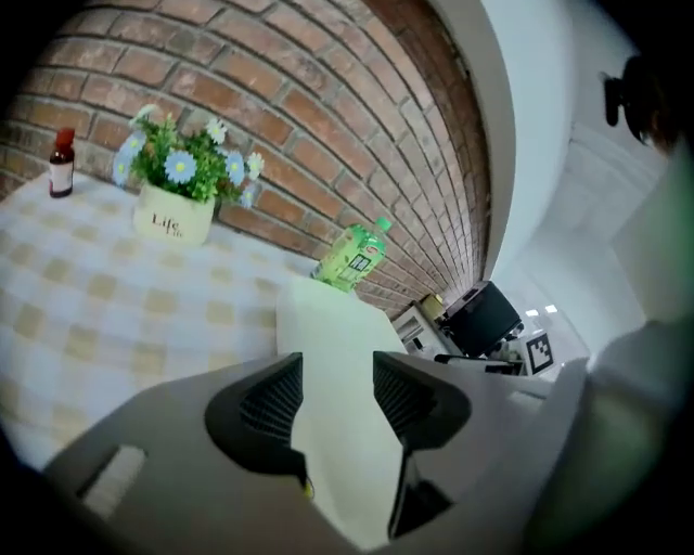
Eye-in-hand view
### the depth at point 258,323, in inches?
8.1 in

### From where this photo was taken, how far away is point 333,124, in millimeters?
239 mm

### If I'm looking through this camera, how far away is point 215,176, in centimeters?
14.7 cm

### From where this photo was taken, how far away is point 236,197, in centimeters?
20.2 cm

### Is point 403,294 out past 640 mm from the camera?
Yes

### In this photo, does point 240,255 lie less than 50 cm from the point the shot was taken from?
Yes

